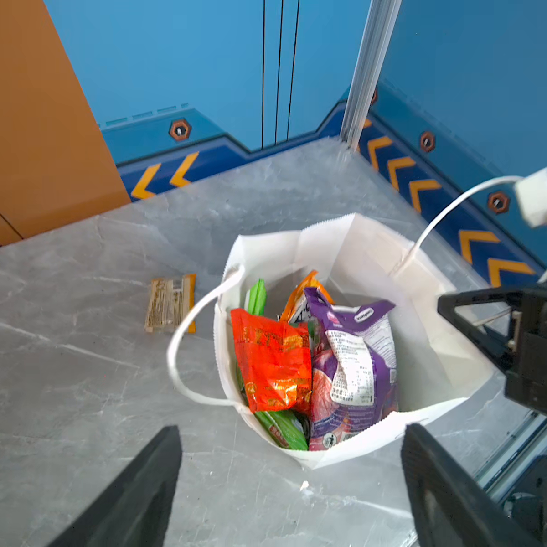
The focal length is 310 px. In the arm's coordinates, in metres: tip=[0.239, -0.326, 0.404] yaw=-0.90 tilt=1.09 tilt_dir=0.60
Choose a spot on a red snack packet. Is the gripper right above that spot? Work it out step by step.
Red snack packet: at (272, 344)
Going straight down, the gripper lands at: (252, 488)
Error right in the picture ≈ 0.004 m
Error up in the picture ≈ 0.094 m
Picture right, in the arm's axes = (cos(yaw), sin(yaw)) = (cos(-0.90), sin(-0.90)) = (0.622, -0.783)
Picture up, in the arm's axes = (-sin(yaw), cos(yaw)) = (0.783, 0.622)
Move = error right · picture right + error up · picture up = 0.004 · (0.622, -0.783) + 0.094 · (0.783, 0.622) = (0.076, 0.055) m
Goal = tip + move = (0.239, -0.326) + (0.076, 0.055) = (0.315, -0.271) m
Length of the move = √(0.076² + 0.055²) = 0.094 m
Lined up (within 0.02 m)? 0.094 ≥ 0.02, so no
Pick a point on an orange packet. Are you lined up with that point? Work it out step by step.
Orange packet: at (296, 302)
Going straight down, the gripper lands at: (252, 488)
Error right in the picture ≈ 0.031 m
Error up in the picture ≈ 0.149 m
Picture right, in the arm's axes = (cos(yaw), sin(yaw)) = (cos(-0.90), sin(-0.90)) = (0.622, -0.783)
Picture up, in the arm's axes = (-sin(yaw), cos(yaw)) = (0.783, 0.622)
Move = error right · picture right + error up · picture up = 0.031 · (0.622, -0.783) + 0.149 · (0.783, 0.622) = (0.136, 0.068) m
Goal = tip + move = (0.239, -0.326) + (0.136, 0.068) = (0.375, -0.258) m
Length of the move = √(0.136² + 0.068²) = 0.152 m
Lined up (within 0.02 m)? 0.152 ≥ 0.02, so no
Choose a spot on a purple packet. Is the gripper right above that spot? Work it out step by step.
Purple packet: at (354, 397)
Going straight down, the gripper lands at: (252, 488)
Error right in the picture ≈ 0.074 m
Error up in the picture ≈ 0.052 m
Picture right, in the arm's axes = (cos(yaw), sin(yaw)) = (cos(-0.90), sin(-0.90)) = (0.622, -0.783)
Picture up, in the arm's axes = (-sin(yaw), cos(yaw)) = (0.783, 0.622)
Move = error right · picture right + error up · picture up = 0.074 · (0.622, -0.783) + 0.052 · (0.783, 0.622) = (0.087, -0.026) m
Goal = tip + move = (0.239, -0.326) + (0.087, -0.026) = (0.326, -0.352) m
Length of the move = √(0.087² + (-0.026)²) = 0.091 m
Lined up (within 0.02 m)? 0.091 ≥ 0.02, so no
